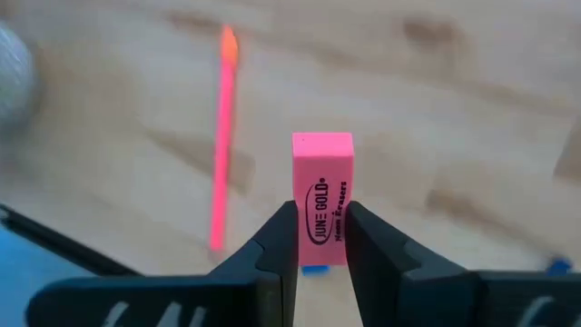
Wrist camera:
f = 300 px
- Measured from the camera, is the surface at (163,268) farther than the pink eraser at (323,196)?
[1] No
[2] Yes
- 2
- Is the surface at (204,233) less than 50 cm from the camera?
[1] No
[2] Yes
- 2
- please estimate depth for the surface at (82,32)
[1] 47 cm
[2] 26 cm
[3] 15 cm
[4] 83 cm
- 2
